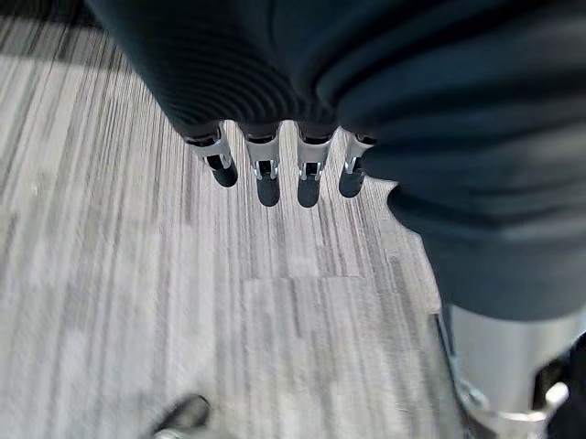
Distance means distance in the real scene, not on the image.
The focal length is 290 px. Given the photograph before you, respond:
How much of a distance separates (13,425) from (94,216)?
343mm

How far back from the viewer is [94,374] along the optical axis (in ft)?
1.55

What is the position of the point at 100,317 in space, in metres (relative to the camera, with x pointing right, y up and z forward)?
(-0.346, -0.139, 0.497)

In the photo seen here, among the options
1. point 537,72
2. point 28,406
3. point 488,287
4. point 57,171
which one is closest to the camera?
point 537,72

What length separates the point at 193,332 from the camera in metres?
0.53

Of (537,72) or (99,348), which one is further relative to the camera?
(99,348)

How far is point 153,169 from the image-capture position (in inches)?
23.33

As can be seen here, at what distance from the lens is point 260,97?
0.07 meters

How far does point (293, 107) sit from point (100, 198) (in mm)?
603

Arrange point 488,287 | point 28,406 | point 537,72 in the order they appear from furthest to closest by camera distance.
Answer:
point 28,406 > point 488,287 > point 537,72

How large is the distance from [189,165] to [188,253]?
200 millimetres

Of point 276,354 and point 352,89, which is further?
point 276,354

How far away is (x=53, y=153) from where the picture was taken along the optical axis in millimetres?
541

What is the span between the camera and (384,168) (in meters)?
0.07

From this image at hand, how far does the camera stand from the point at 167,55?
6.0 cm

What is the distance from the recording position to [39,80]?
572mm

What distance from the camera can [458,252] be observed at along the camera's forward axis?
66 mm

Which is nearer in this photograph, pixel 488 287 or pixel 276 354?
pixel 488 287

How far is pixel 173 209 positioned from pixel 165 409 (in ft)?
1.18

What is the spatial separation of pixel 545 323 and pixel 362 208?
2.205 feet

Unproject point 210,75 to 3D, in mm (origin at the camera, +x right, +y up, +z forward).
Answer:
(-21, 38, 66)

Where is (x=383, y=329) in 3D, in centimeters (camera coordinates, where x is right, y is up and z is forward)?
(18.2, -20.1, 62.2)

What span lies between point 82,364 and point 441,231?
0.60m
